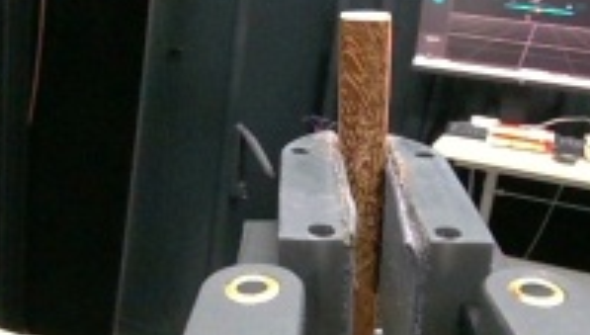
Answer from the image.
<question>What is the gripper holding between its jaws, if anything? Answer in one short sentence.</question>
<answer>It is holding an upright brown strip with a pale top end.</answer>
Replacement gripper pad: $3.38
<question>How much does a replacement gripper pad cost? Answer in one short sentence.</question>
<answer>A replacement gripper pad costs $3.38.</answer>
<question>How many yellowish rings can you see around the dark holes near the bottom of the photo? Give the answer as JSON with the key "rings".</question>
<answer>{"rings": 2}</answer>
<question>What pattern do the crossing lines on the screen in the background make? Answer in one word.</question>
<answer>Grid</answer>
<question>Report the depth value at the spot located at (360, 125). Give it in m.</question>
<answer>0.10m</answer>
